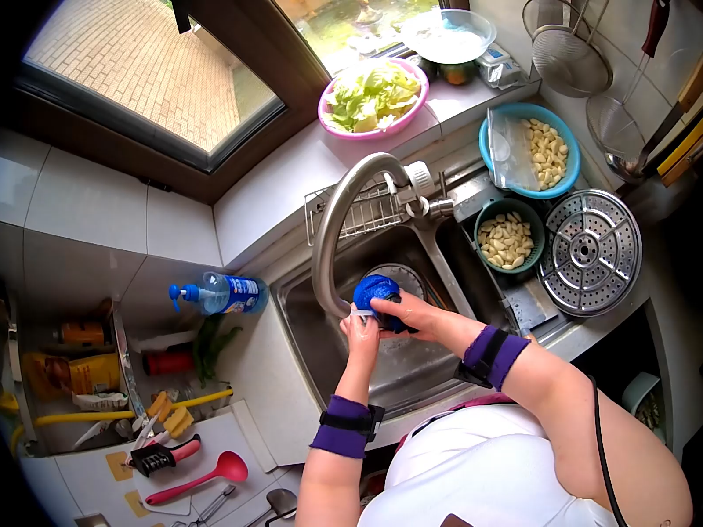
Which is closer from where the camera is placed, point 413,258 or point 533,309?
point 533,309

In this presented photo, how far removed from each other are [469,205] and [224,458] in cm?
85.2

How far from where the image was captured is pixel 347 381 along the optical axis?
422 millimetres

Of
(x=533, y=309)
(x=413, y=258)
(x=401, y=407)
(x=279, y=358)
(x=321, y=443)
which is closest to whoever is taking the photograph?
(x=321, y=443)

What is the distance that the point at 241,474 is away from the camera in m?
0.474

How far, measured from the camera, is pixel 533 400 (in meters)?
0.267

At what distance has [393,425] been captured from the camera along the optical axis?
1.708 feet

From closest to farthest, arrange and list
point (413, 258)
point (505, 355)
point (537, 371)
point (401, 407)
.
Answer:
1. point (537, 371)
2. point (505, 355)
3. point (401, 407)
4. point (413, 258)

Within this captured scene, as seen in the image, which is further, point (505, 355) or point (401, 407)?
point (401, 407)

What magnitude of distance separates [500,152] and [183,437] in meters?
0.972

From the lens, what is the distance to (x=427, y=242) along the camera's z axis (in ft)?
1.883

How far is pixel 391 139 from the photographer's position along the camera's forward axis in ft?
1.653

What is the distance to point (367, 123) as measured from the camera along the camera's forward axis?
0.455 meters

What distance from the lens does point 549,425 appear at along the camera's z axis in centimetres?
21.2

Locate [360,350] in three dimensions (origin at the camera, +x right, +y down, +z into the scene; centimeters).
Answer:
(1.3, 14.8, 44.7)

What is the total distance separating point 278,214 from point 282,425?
0.571 m

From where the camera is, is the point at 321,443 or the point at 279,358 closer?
the point at 321,443

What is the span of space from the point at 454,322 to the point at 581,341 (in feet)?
1.040

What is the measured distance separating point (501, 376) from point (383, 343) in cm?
48.7

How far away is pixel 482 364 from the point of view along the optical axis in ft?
1.119

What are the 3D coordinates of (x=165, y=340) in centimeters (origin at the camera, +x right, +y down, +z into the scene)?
(-62.6, 24.6, 71.7)

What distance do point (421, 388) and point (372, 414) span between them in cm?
25.3

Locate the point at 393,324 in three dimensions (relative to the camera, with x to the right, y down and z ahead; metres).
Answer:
(0.070, 0.104, 0.451)
